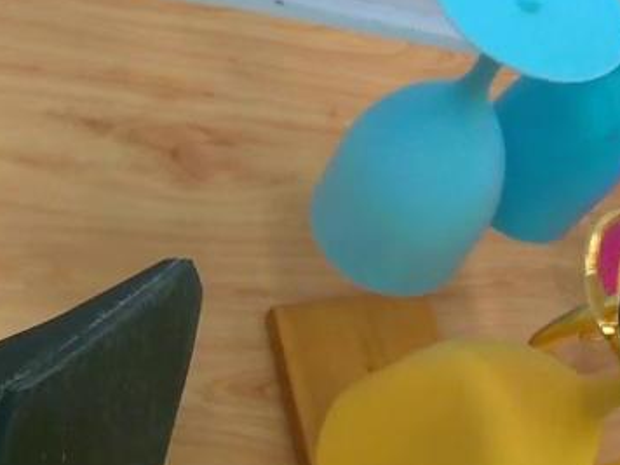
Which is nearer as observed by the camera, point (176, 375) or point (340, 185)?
point (176, 375)

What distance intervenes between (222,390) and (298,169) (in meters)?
0.185

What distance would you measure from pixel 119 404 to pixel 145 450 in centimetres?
1.6

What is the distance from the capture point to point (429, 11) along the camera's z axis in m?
0.715

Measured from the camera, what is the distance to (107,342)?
0.370ft

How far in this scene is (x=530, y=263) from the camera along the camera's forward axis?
0.633 m

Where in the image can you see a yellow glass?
(458, 455)

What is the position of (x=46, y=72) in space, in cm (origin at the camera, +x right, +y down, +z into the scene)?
(-18.3, -11.3, 54.9)

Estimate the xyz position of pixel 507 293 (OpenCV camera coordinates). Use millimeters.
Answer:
(164, 50, 609)

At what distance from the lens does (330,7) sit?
0.688 meters

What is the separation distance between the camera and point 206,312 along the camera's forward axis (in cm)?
50.9

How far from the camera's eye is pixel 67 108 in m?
0.541

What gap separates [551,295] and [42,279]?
1.295ft

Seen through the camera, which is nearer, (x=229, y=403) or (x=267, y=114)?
(x=229, y=403)

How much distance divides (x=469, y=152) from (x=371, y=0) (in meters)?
0.438

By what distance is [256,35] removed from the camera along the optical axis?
25.14 inches

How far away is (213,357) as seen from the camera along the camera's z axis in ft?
1.627

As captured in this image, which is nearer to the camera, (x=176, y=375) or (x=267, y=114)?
(x=176, y=375)
